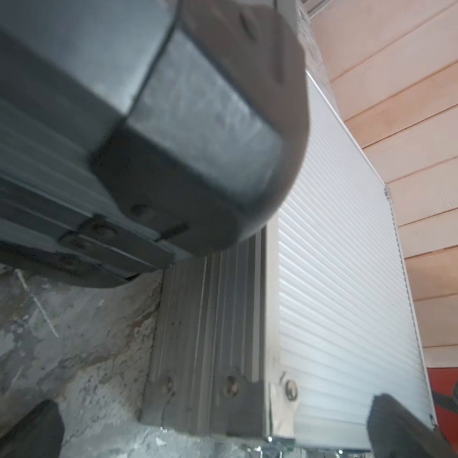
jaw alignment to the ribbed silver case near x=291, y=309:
0.03m right, 0.01m up.
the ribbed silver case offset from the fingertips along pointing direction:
0.03m.
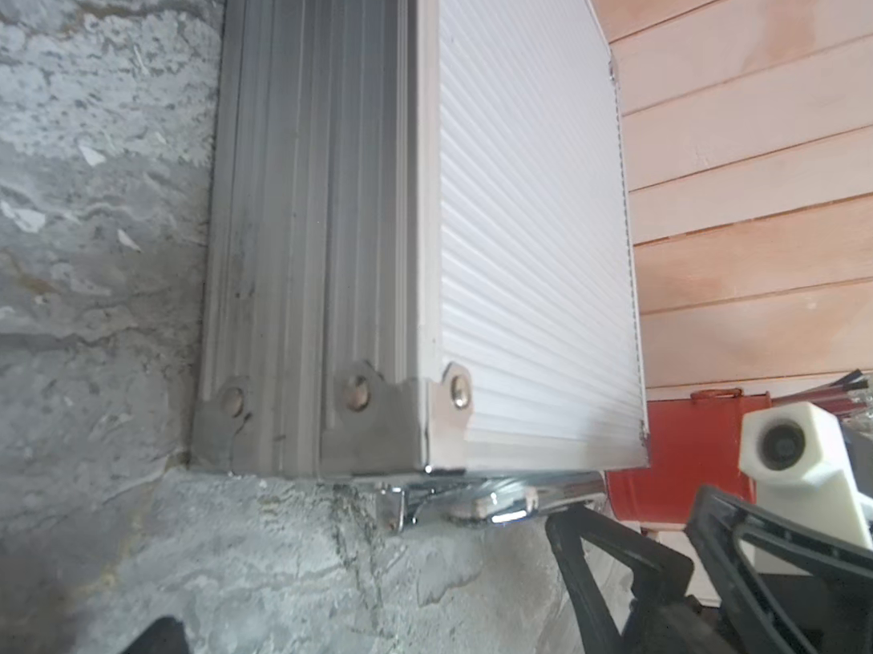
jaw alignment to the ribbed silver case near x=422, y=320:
0.00m left, 0.05m up.
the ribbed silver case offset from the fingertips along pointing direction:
0.02m.
